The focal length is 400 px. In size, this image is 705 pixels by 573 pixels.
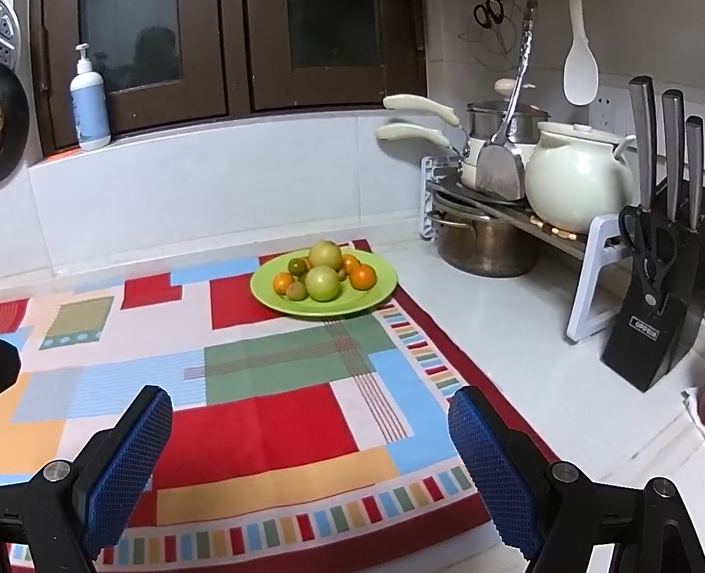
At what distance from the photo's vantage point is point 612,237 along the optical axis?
40.8cm

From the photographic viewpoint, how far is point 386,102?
610 mm

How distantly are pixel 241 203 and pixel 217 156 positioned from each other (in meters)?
0.094

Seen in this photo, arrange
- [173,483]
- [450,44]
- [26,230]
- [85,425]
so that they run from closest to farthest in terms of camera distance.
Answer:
[173,483] < [85,425] < [26,230] < [450,44]

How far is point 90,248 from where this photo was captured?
585 mm

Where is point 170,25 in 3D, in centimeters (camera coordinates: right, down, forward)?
(-30.8, -46.3, 53.2)

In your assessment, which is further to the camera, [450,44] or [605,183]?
[450,44]

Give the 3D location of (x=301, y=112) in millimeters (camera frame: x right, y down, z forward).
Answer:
(-90, -321, 678)

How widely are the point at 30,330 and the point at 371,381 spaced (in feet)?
1.772

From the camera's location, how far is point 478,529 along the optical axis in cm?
25.4

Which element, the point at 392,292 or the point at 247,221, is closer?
the point at 392,292

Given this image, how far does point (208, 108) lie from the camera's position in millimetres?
619

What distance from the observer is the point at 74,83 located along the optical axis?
463 millimetres

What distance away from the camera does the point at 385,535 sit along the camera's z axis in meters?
0.256

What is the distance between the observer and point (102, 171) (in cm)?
53.9

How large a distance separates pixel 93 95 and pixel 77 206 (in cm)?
19.2

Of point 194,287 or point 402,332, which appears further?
point 194,287

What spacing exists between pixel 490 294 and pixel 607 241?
21.4cm

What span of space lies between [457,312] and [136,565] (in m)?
0.482

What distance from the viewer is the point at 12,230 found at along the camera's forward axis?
0.509m

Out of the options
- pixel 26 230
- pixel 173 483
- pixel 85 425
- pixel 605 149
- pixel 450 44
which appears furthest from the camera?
pixel 450 44

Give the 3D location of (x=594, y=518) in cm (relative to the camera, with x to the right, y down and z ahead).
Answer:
(5.3, 4.9, 6.1)

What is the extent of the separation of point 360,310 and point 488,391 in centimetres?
19.9
